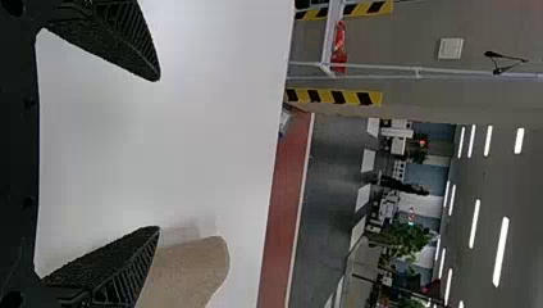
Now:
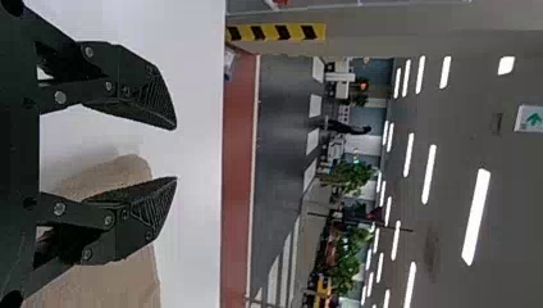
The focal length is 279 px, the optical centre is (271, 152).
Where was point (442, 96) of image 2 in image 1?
[516, 164]
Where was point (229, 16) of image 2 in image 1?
[289, 79]
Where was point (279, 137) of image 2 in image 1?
[328, 192]
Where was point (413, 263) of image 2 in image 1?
out of view
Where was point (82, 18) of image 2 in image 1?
[160, 156]
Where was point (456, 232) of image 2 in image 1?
out of view
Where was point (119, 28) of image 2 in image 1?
[187, 155]
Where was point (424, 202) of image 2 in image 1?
[495, 284]
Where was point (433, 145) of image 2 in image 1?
[505, 218]
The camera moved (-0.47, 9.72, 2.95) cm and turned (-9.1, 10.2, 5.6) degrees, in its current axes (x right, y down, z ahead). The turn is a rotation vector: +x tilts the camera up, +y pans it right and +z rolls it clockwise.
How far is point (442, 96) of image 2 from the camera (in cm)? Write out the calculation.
Match in image 1: (516, 164)
Lens distortion: small
With the camera's turn undone = (516, 164) rotated by (9.1, -10.2, -5.6) degrees = (439, 102)
Disparity in y = 102 − 96 = 6 px, too small to triangulate
Depth ≈ 551.7 cm
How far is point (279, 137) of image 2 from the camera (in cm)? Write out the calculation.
Match in image 1: (328, 192)
Lens distortion: small
With the camera's turn undone = (328, 192) rotated by (9.1, -10.2, -5.6) degrees = (279, 144)
Disparity in y = 144 − 137 = 7 px, too small to triangulate
Depth ≈ 433.6 cm
